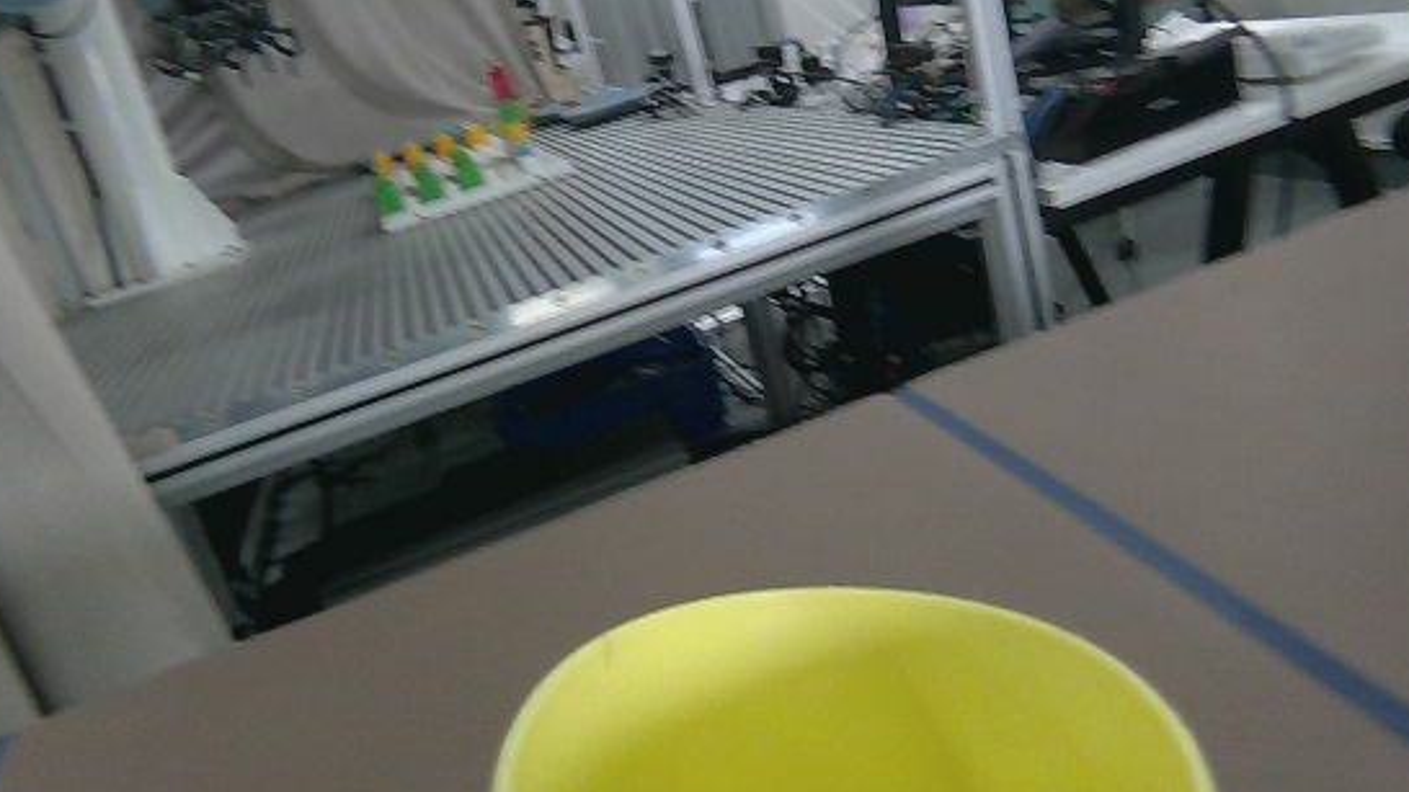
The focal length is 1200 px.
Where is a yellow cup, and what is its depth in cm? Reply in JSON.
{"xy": [855, 788], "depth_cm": 16.0}
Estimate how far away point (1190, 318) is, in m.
0.606
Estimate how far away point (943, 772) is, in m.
0.157
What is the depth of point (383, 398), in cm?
92.5
